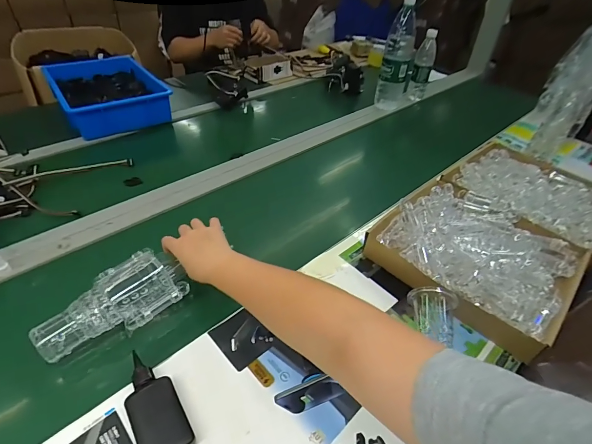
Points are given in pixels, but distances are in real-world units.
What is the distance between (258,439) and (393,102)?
1.18m

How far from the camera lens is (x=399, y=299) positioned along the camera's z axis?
57.4 cm

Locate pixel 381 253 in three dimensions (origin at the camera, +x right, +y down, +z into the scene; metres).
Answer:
(0.153, 0.056, 0.606)

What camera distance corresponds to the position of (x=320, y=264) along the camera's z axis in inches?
24.39

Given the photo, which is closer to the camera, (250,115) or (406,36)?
(406,36)

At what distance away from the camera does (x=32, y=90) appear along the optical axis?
118.0 cm

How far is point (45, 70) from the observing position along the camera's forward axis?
41.52 inches

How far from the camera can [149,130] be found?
103.5 centimetres

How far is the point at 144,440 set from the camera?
14.96 inches

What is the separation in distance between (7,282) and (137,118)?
58.2 centimetres

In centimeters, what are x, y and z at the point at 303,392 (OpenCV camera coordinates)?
(1.0, 22.2, 44.3)

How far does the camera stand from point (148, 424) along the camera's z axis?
389mm

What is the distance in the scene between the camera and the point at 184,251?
0.50m

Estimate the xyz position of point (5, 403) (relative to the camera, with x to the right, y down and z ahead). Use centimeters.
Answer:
(-51.1, 32.0, 59.9)

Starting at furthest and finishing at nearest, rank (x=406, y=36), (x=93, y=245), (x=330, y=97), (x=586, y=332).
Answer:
(x=330, y=97) > (x=406, y=36) > (x=586, y=332) > (x=93, y=245)

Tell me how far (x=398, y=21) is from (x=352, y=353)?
3.640 ft

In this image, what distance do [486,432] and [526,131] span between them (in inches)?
44.51

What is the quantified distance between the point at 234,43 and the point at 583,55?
1229mm

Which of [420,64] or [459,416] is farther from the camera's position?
[420,64]

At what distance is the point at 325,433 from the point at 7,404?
58.2 centimetres

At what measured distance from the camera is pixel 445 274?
56.4 cm

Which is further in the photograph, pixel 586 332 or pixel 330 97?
pixel 330 97

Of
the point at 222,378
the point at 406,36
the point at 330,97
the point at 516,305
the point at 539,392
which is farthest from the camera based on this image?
the point at 330,97
